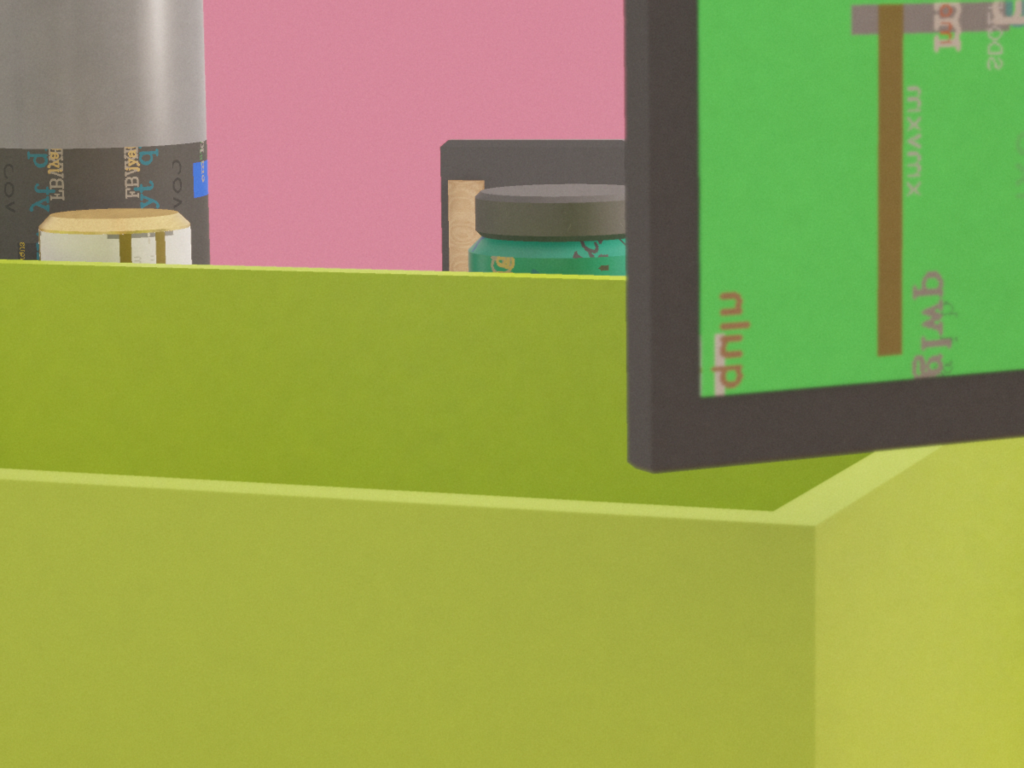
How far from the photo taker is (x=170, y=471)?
1037 millimetres

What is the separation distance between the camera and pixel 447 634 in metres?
0.57

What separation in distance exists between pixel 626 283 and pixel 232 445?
55.2 cm

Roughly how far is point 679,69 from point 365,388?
53.5 cm

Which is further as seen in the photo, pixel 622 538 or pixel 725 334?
pixel 622 538

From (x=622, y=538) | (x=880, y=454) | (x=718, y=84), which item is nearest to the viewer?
(x=718, y=84)

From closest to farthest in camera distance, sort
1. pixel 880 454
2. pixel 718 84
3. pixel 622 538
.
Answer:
1. pixel 718 84
2. pixel 622 538
3. pixel 880 454

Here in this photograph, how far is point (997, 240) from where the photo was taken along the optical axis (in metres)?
0.51

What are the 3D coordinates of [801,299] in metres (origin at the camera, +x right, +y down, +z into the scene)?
(0.047, -0.014, 0.493)

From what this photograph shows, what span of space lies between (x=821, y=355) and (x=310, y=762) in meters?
0.15

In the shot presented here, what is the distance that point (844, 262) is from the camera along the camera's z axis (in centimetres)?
49.5

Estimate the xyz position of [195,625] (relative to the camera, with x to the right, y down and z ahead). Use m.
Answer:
(-0.061, 0.047, 0.595)

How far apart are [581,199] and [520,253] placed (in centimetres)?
2.7

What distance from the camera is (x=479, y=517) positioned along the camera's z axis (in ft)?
1.87

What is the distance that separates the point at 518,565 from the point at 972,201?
116 mm

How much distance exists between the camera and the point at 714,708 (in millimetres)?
557

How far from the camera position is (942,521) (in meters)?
0.63

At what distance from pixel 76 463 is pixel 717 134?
1.969 feet

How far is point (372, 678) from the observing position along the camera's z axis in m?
0.58

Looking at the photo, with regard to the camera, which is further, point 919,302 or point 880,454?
point 880,454

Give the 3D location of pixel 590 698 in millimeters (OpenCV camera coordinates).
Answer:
(15, 58, 566)

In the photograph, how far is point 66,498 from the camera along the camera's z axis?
1.975ft
